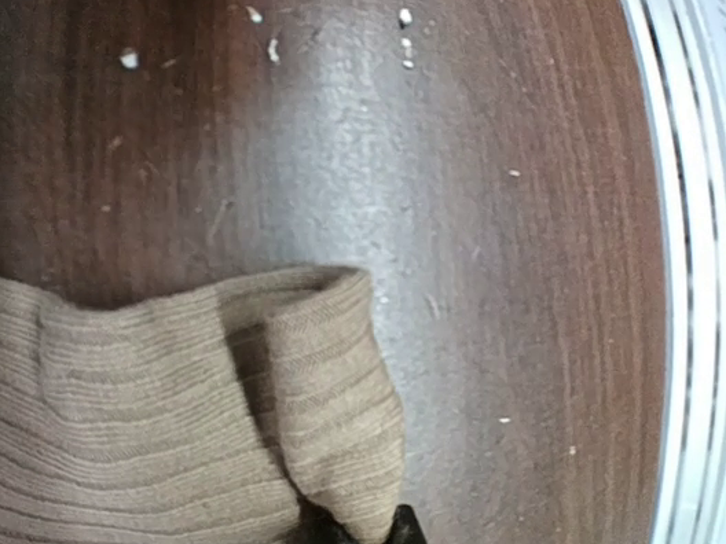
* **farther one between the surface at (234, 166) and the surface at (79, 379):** The surface at (234, 166).
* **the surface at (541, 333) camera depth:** 11.9 centimeters.
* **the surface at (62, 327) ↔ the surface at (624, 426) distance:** 16.4 centimeters.
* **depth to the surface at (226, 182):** 8.7 centimeters.
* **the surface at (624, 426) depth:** 13.7 centimeters.
